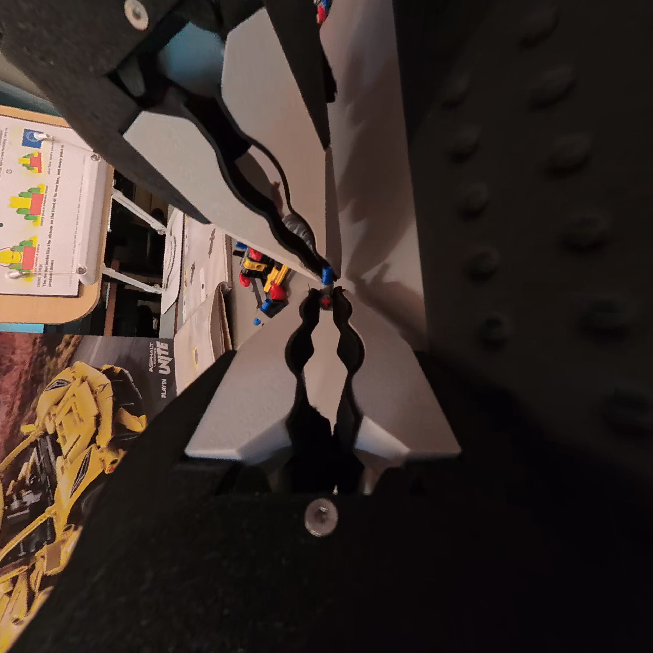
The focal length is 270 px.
Let me know the depth of the board seen at (46, 212). Give it in centimetres. Answer in JSON. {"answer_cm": 41.7}
Which is farther from the spot the photo was taken from, pixel (346, 50) or pixel (444, 166)? Answer in JSON. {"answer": "pixel (346, 50)"}
I want to know how far pixel (579, 483) is from the camera. Give it in centimetres. Answer in JSON. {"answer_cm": 6.4}
From where this photo was taken, how far away is pixel (95, 84) (centimetres)? Answer in JSON. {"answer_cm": 8.9}
Find out if pixel (494, 301) is farther than 20 cm from the camera
Answer in JSON. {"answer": false}
Work out how far pixel (534, 182) is from the camera's viewpoint. Give it in centimetres. Answer in JSON. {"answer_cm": 7.7}
How far back from the lens is pixel (432, 259) (centimetres)? Answer in JSON. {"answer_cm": 10.1}
